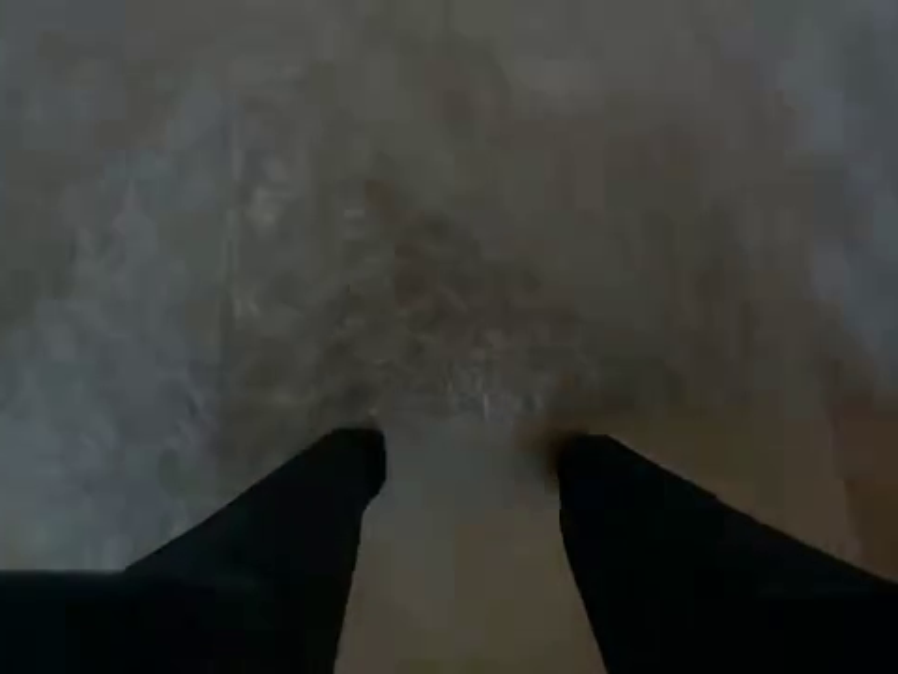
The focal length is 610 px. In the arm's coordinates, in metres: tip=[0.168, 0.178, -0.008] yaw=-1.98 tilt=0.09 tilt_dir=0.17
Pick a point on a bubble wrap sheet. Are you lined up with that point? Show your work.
Bubble wrap sheet: at (449, 405)
Where the gripper would land: (457, 443)
Offset right in the image ~ -0.001 m
Offset up in the image ~ 0.010 m
Image right, in the arm's axes = (cos(yaw), sin(yaw)) = (cos(-1.98), sin(-1.98)) = (-0.398, -0.917)
Image up, in the arm's axes = (-sin(yaw), cos(yaw)) = (0.917, -0.398)
Move = offset right * image right + offset up * image up = -0.001 * (-0.398, -0.917) + 0.010 * (0.917, -0.398) = (0.010, -0.003) m
New position = tip + move = (0.168, 0.178) + (0.010, -0.003) = (0.178, 0.175) m
Distance to move = sqrt(0.010**2 + (-0.003)**2) = 0.010 m
Lined up (within 0.02 m)? 0.010 < 0.02, so yes
